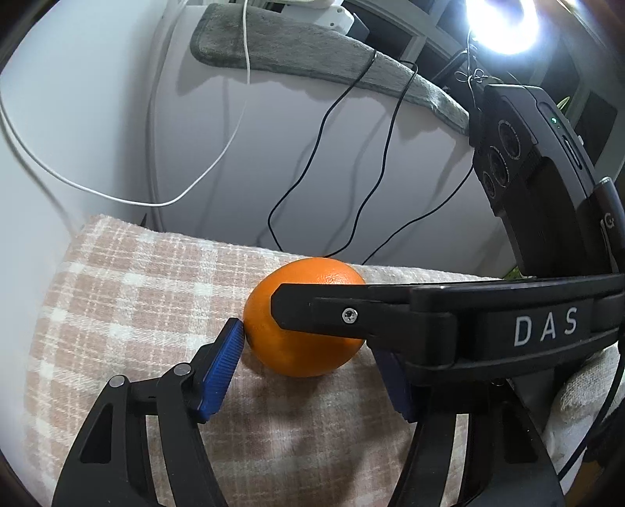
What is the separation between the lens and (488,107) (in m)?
0.07

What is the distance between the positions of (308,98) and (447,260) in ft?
1.80

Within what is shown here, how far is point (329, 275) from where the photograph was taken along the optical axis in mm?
117

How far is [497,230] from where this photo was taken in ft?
1.69

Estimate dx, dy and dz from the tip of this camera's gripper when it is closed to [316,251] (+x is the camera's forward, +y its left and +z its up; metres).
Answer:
(0.345, -0.018, 0.051)

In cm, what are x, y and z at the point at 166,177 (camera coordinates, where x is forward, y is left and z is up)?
(29.5, 20.9, 12.1)

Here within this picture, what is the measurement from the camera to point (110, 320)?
106 millimetres

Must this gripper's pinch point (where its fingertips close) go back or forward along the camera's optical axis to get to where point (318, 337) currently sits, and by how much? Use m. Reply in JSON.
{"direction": "back", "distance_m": 0.030}

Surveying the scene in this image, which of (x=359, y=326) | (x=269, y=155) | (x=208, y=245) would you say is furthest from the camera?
(x=269, y=155)

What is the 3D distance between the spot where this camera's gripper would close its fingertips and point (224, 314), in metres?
0.06

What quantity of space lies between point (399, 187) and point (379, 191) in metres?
0.04

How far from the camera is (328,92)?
0.25 meters

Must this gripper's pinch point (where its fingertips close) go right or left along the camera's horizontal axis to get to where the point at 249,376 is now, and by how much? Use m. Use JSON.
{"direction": "left", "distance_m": 0.034}

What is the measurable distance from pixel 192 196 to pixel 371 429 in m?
0.37

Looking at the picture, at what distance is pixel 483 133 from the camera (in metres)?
0.09

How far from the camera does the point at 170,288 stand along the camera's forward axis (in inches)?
5.47

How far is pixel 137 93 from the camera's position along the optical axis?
16.7cm

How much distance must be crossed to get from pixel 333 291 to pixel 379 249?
1.465 feet

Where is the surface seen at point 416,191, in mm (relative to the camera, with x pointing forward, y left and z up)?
(391, -195, 122)

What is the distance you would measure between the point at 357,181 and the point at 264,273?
0.25m

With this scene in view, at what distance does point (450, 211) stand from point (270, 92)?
1.363 ft

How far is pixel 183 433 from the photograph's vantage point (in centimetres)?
4.4

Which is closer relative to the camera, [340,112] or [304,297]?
[304,297]

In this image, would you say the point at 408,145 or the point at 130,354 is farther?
the point at 408,145

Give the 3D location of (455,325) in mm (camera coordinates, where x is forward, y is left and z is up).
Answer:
(42, -30, -14)

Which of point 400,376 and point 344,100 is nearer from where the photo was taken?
point 400,376

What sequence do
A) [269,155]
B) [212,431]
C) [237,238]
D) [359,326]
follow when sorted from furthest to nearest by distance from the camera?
1. [237,238]
2. [269,155]
3. [212,431]
4. [359,326]
